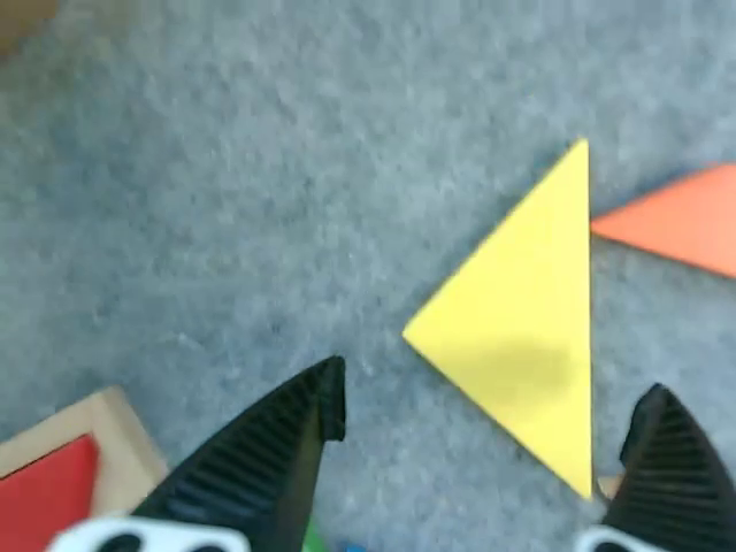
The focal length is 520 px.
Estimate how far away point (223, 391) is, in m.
0.17
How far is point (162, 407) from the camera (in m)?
0.17
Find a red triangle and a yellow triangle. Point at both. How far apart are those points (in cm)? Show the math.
Red triangle: at (41, 498), depth ≈ 17.4 cm
Yellow triangle: at (519, 335), depth ≈ 13.9 cm
Gap in the image plane ≈ 16.2 cm
Depth gap = 17.4 - 13.9 = 3.5 cm
Straight-line distance = √(gap in the image plane² + depth gap²) = √(16.2² + 3.5²) = 16.6 cm
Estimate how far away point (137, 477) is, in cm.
16.6
